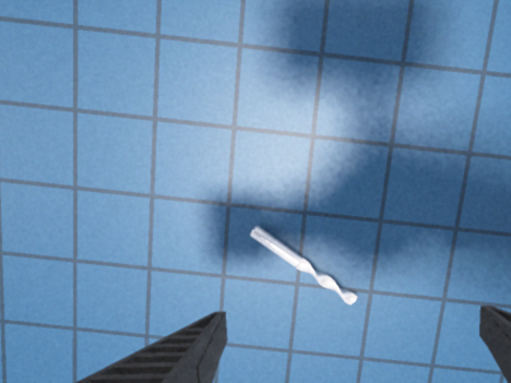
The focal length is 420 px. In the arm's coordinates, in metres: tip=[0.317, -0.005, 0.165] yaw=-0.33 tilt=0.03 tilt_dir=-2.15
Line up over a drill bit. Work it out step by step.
Drill bit: pixel (299, 263)
Going straight down, the gripper lands at: (343, 252)
Error right in the picture: about -0.022 m
Error up in the picture: about -0.004 m
Picture right, in the arm's axes = (cos(yaw), sin(yaw)) = (cos(-0.33), sin(-0.33)) = (0.946, -0.324)
Picture up, in the arm's axes = (-sin(yaw), cos(yaw)) = (0.324, 0.946)
Move = error right * picture right + error up * picture up = -0.022 * (0.946, -0.324) + (-0.004) * (0.324, 0.946) = (-0.022, 0.003) m
Goal = tip + move = (0.317, -0.005) + (-0.022, 0.003) = (0.295, -0.002) m
Length of the move = sqrt((-0.022)^2 + 0.003^2) = 0.022 m
Lined up before moving (within 0.02 m)? 0.022 >= 0.02, so no
